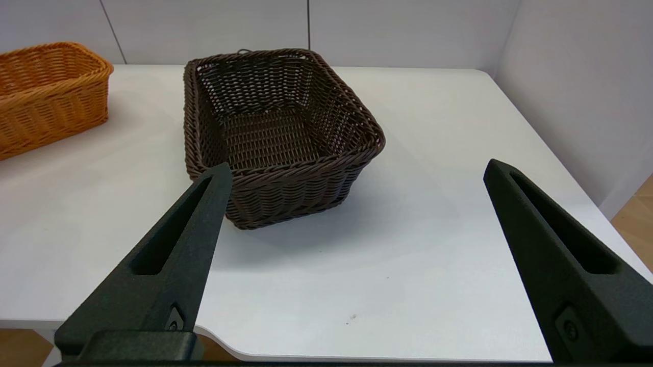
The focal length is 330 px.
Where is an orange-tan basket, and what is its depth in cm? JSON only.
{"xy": [46, 92], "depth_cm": 44.4}
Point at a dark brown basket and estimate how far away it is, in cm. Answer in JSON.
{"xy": [275, 127], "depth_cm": 51.6}
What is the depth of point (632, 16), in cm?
39.6
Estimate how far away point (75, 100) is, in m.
0.477
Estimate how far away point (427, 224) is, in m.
0.366
